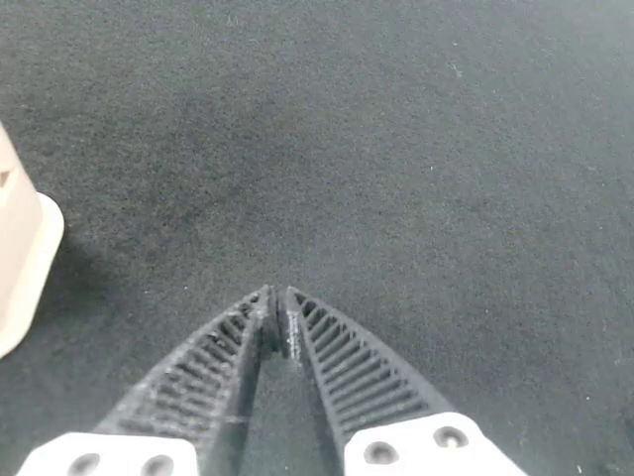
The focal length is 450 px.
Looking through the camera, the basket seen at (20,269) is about 151 millimeters away.
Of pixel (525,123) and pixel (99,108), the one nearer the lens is pixel (99,108).
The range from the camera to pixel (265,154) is 206 millimeters.
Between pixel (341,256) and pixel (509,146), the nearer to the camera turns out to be pixel (341,256).
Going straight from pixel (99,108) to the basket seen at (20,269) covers 81 millimeters.
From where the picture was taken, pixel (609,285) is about 217 millimeters away.
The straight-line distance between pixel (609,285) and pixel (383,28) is 182 millimeters.
